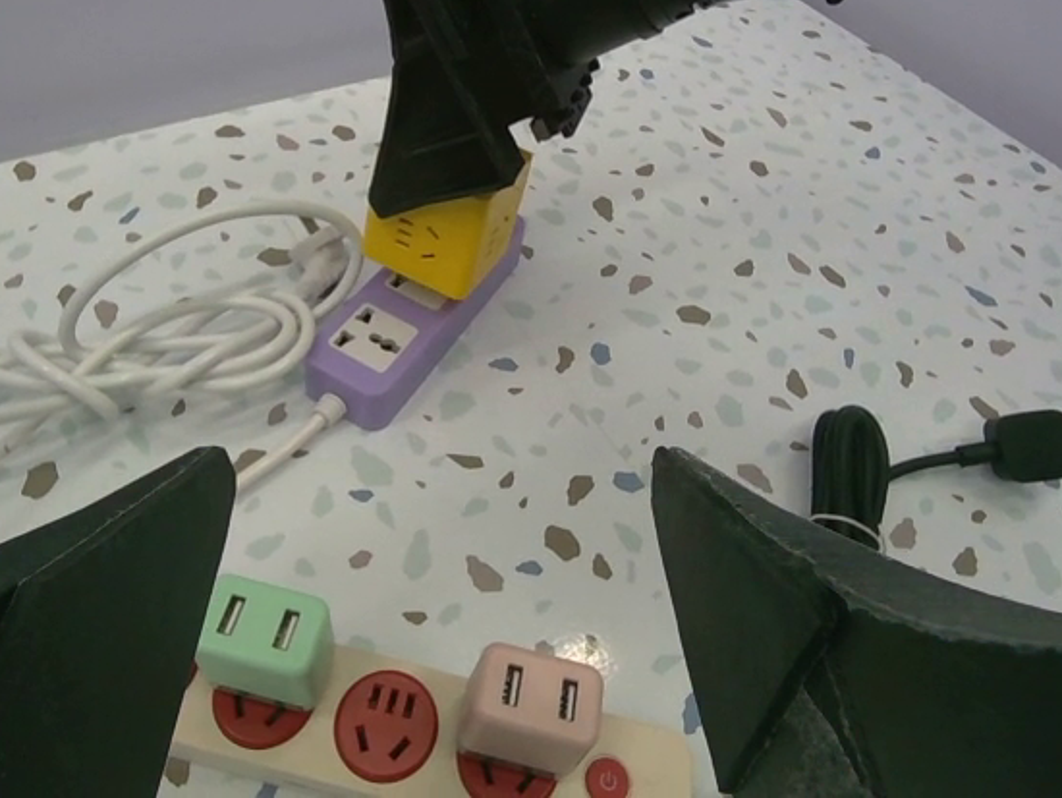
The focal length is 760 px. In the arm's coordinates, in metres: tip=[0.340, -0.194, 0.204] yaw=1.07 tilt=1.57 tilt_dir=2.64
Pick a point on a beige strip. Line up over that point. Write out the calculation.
Beige strip: at (373, 731)
Spot straight below the gripper: (414, 705)
Gap right in the image ≈ -0.014 m
Gap up in the image ≈ -0.009 m
Image right, in the arm's axes = (cos(yaw), sin(yaw)) = (cos(1.07), sin(1.07)) = (0.480, 0.877)
Image up, in the arm's axes = (-sin(yaw), cos(yaw)) = (-0.877, 0.480)
Move = gap right × image right + gap up × image up = -0.014 × (0.480, 0.877) + (-0.009) × (-0.877, 0.480) = (0.001, -0.017) m
Goal = tip + move = (0.340, -0.194) + (0.001, -0.017) = (0.341, -0.211) m
Length of the move = √(0.001² + (-0.017)²) = 0.017 m
Lined up already (within 0.02 m)? 0.017 < 0.02, so yes
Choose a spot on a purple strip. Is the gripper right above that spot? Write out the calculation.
Purple strip: at (402, 331)
Spot straight below the gripper: (414, 705)
Gap right in the image ≈ -0.015 m
Gap up in the image ≈ 0.175 m
Image right, in the arm's axes = (cos(yaw), sin(yaw)) = (cos(1.07), sin(1.07)) = (0.480, 0.877)
Image up, in the arm's axes = (-sin(yaw), cos(yaw)) = (-0.877, 0.480)
Move = gap right × image right + gap up × image up = -0.015 × (0.480, 0.877) + 0.175 × (-0.877, 0.480) = (-0.161, 0.071) m
Goal = tip + move = (0.340, -0.194) + (-0.161, 0.071) = (0.179, -0.123) m
Length of the move = √((-0.161)² + 0.071²) = 0.176 m
Lined up (within 0.02 m)? 0.176 ≥ 0.02, so no
